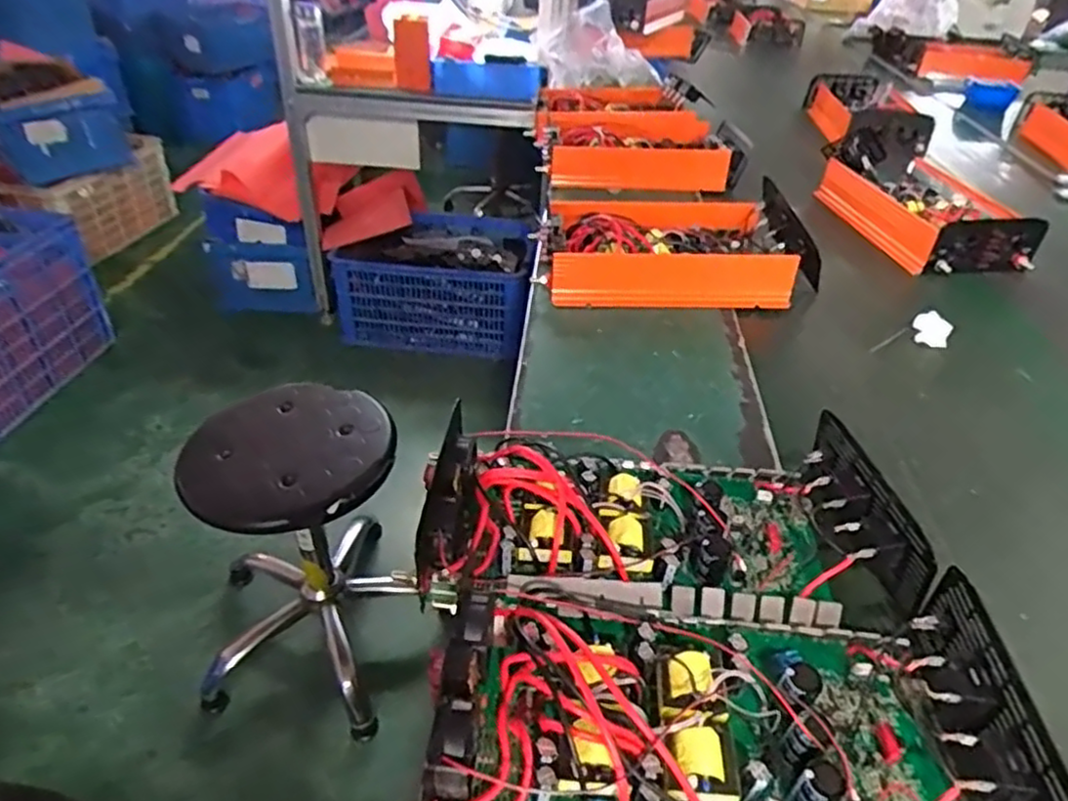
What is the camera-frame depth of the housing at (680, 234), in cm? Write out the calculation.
Edge pixels: (545, 276), (816, 245)
True size parallel to the image plane ≈ 42.0 cm
Size in pixels = √((816 - 545)² + (276 - 245)²) = 273 px
Focal length ≈ 680 px
Depth = focal length · true size / size in pixels = 680 · 42.0 / 273 = 104.6 cm
